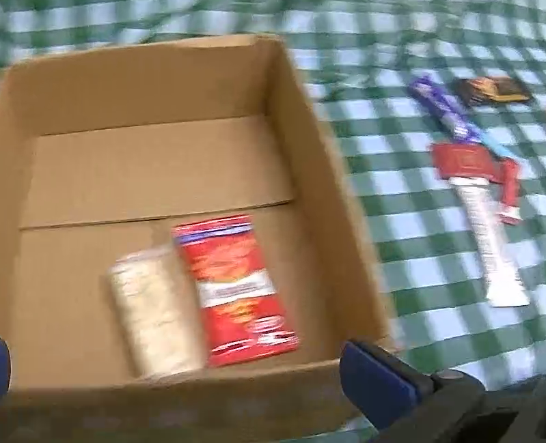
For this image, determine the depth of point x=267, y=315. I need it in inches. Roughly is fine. ~15 inches.
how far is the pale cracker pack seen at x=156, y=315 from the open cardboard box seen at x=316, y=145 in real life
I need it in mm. ~187 millimeters.
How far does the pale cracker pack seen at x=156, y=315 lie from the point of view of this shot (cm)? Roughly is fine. ~37 centimeters.
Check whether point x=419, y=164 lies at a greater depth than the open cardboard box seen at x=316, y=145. Yes.
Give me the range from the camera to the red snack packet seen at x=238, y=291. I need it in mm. ~405 millimeters.
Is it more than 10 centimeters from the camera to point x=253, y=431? Yes.
